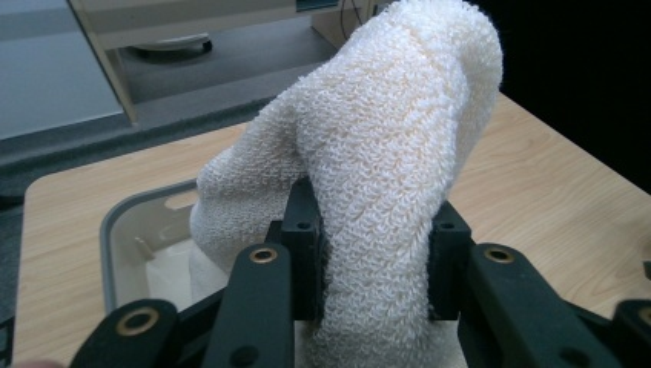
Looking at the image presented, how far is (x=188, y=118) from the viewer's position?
1.486 metres

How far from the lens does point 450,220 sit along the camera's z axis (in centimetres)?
8.0

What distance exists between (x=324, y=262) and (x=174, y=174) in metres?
0.446

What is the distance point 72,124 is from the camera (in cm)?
136.0

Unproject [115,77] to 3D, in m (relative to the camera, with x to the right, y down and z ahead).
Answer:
(-0.817, -0.417, 1.295)

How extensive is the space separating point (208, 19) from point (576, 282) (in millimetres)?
1437

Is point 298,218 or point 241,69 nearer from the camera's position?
point 298,218

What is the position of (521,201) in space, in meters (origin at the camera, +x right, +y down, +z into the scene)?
(0.283, 0.026, 0.474)

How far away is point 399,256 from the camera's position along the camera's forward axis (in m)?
0.075

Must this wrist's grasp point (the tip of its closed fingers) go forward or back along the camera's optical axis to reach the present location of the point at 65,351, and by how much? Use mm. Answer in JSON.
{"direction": "forward", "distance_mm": 202}

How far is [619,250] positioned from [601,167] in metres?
0.169

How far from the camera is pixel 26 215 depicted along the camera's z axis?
41.3cm

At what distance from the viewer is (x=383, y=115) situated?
82 millimetres

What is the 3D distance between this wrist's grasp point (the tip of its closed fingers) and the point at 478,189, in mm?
429

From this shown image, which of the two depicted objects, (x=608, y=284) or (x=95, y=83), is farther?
(x=95, y=83)

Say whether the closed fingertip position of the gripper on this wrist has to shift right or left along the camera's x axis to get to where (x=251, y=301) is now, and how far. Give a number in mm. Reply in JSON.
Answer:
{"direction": "left", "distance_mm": 23}

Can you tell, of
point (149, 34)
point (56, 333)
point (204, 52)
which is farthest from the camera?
point (204, 52)

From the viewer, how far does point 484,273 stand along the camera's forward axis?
0.215 ft

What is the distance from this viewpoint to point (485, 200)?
0.471m

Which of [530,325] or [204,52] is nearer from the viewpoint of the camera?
[530,325]

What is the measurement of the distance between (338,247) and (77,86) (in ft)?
5.076

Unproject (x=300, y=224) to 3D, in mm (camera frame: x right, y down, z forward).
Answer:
(-6, 10, 78)

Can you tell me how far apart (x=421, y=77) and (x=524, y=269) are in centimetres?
4.9

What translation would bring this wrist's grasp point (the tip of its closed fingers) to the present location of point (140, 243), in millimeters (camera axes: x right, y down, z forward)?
(-208, 58, 244)

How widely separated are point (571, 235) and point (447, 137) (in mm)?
471

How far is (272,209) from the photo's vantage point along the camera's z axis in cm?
10.7

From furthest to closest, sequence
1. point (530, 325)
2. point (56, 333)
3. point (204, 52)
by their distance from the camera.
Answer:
point (204, 52) → point (56, 333) → point (530, 325)
